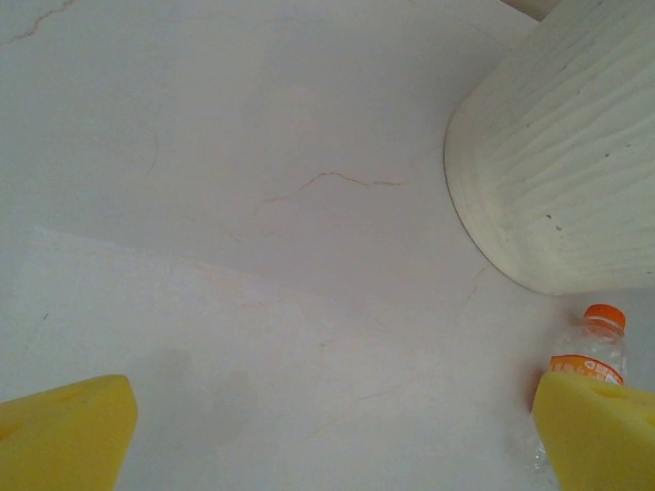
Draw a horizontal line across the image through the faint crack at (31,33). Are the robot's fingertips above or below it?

below

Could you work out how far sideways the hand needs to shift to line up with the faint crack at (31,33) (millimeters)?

left 196 millimeters

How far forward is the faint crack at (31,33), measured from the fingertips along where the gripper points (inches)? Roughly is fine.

9 inches

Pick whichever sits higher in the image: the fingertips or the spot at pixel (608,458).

the fingertips

